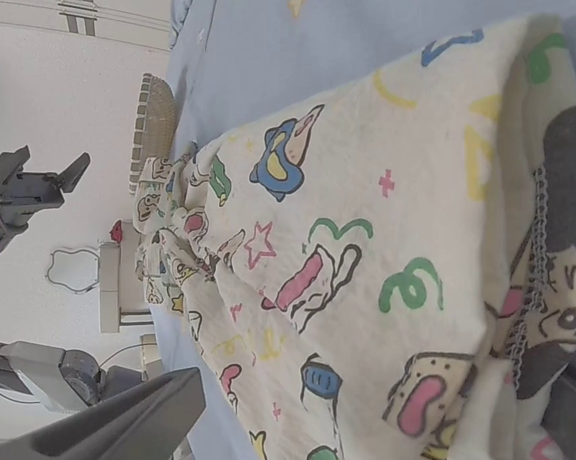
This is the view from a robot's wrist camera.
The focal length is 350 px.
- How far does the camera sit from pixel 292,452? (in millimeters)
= 129
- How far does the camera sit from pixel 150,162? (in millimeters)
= 505
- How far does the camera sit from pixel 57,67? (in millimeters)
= 2499
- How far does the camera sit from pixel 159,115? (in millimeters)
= 644
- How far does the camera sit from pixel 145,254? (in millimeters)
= 509
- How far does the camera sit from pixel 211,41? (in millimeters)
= 454
